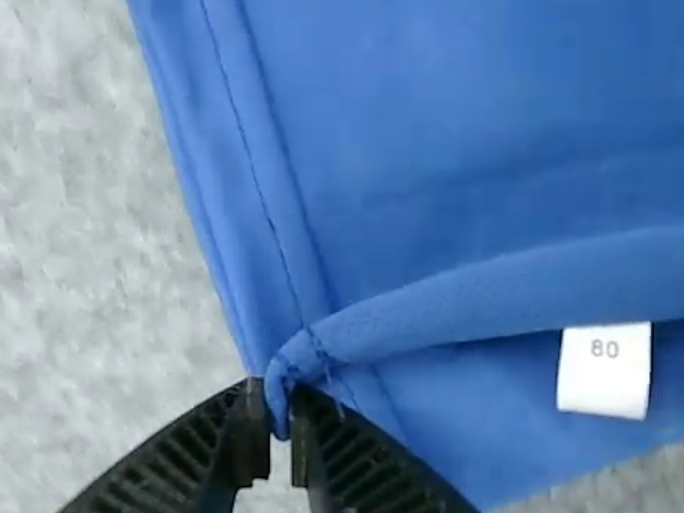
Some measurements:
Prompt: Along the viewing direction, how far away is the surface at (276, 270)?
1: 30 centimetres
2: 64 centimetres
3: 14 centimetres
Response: 3

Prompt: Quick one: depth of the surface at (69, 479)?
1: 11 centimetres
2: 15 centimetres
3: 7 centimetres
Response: 2

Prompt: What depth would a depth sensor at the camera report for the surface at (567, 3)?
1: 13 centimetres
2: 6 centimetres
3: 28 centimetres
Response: 1

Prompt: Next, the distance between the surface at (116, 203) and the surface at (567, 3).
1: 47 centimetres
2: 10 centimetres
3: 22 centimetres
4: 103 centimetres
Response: 2

